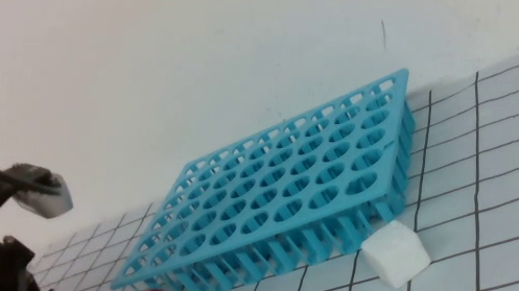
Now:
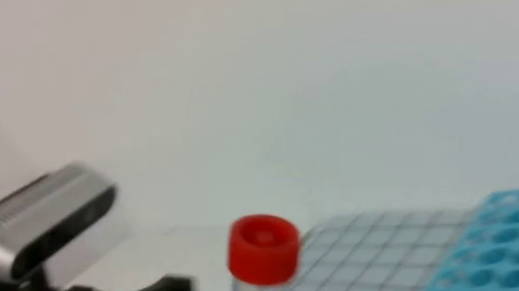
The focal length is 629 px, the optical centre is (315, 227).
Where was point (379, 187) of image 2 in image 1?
[89, 196]
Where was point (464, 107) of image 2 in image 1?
[140, 91]
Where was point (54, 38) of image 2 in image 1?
out of view
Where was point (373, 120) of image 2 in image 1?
[59, 125]
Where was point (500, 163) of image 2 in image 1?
[191, 139]
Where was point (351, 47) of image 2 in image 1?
[11, 51]
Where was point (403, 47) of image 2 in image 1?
[63, 40]
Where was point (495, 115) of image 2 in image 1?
[170, 91]
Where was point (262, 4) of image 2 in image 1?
out of view
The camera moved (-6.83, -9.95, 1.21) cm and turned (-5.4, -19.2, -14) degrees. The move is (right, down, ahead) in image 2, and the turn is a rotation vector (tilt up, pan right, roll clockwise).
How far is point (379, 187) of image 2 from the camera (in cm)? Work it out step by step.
Match in image 1: (89, 196)
Lens distortion: small
Corrected for the turn = (89, 196) rotated by (5.4, 19.2, 14) degrees = (326, 113)
Parallax in y = 113 - 187 = -74 px
Pixels from centre = 113 - 227 = -114 px
Depth = (focal length · move down - pixels from centre · move ahead) / parallax = (629 · (-9.95) - (-114) · 1.21) / (-74) = (-6258.55 - (-137.94)) / (-74) = -6120.61 / (-74) = 82.7 cm
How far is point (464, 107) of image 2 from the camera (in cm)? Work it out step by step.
Match in image 1: (140, 91)
Lens distortion: small
Corrected for the turn = (140, 91) rotated by (5.4, 19.2, 14) degrees = (397, 19)
Parallax in y = 19 - 107 = -88 px
Pixels from centre = 19 - 227 = -208 px
Depth = (focal length · move down - pixels from centre · move ahead) / parallax = (629 · (-9.95) - (-208) · 1.21) / (-88) = (-6258.55 - (-251.68)) / (-88) = -6006.87 / (-88) = 68.3 cm
